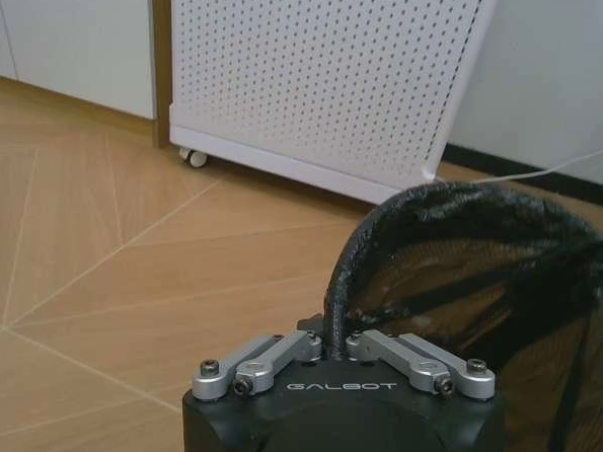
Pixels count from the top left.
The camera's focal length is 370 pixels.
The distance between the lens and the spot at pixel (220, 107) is 30in.
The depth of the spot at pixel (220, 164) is 35in.
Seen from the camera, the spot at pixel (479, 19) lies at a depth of 19in.
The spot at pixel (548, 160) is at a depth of 37in.
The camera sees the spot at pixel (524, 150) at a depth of 37in.
